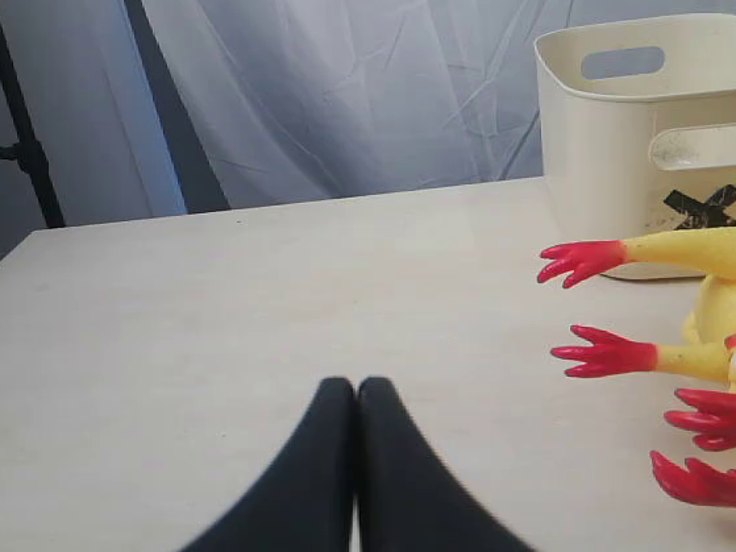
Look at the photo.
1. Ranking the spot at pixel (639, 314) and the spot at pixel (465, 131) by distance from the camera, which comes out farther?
spot at pixel (465, 131)
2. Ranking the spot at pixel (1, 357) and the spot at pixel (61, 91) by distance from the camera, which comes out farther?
spot at pixel (61, 91)
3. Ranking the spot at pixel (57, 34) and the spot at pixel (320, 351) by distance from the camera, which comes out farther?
spot at pixel (57, 34)
